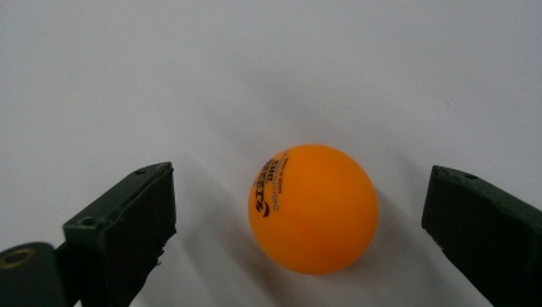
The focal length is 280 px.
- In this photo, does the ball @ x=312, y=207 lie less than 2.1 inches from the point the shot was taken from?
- No.
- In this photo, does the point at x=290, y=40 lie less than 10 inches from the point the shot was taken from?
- Yes.
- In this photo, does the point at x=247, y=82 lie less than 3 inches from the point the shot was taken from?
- No.
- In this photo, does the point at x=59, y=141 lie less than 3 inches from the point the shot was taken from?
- No.
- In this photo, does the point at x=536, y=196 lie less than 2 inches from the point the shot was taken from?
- No.
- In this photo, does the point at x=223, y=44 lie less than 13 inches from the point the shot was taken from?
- Yes.
